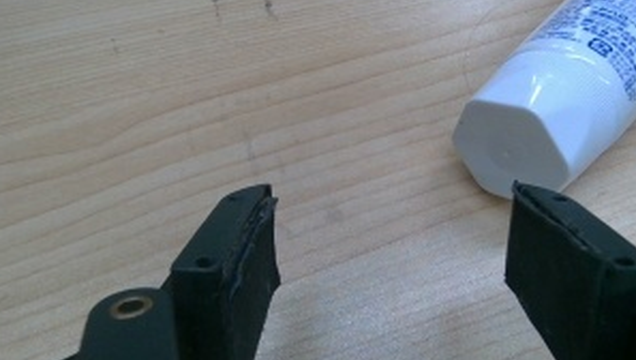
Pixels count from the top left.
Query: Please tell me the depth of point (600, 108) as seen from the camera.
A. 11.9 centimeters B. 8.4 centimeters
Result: A.
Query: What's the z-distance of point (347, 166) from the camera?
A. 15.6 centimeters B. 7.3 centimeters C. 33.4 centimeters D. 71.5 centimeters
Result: A.
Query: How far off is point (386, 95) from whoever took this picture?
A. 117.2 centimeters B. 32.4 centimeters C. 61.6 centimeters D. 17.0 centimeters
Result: D.
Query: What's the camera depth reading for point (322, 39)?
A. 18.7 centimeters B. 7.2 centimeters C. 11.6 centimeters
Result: A.
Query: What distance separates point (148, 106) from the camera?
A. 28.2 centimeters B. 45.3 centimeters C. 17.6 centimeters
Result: C.
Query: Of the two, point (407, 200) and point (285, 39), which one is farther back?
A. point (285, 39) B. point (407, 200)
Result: A.
